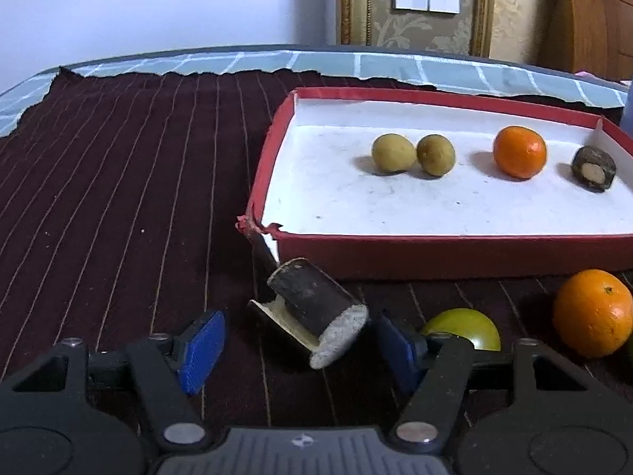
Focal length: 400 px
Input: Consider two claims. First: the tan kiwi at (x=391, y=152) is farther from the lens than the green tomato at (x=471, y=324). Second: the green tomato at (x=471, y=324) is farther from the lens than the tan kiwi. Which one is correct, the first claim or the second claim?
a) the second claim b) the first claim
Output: b
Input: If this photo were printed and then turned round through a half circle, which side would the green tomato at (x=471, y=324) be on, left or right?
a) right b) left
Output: b
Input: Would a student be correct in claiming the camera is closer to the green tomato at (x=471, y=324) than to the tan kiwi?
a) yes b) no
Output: a
